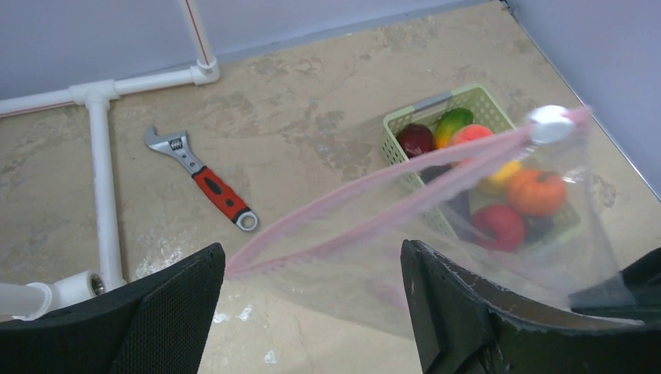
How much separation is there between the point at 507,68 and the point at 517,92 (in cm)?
6.3

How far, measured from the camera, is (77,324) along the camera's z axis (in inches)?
2.20

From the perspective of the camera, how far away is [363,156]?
60.3 cm

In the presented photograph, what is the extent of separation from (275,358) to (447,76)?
615mm

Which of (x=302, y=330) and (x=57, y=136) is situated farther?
(x=57, y=136)

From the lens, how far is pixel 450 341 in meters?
0.088

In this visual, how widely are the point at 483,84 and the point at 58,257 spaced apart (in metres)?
0.815

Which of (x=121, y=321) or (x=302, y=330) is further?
(x=302, y=330)

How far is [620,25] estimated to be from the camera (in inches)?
25.52

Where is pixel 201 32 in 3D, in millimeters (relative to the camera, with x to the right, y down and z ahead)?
(-211, -248, 523)

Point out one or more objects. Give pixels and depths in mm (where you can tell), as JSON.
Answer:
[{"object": "pale green basket", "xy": [433, 109], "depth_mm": 596}, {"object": "white slider", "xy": [549, 125]}, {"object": "red-handled wrench", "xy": [206, 178], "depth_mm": 537}, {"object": "red tomato", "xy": [499, 226]}]

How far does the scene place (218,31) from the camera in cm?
62.7

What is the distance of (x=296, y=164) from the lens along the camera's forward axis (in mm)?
581

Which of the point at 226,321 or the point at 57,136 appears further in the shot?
the point at 57,136

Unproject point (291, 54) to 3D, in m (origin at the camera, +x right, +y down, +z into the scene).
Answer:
(-0.090, -0.272, 0.673)

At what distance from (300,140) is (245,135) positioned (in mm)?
98

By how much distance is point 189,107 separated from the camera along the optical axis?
1.967ft

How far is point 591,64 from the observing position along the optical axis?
2.361ft
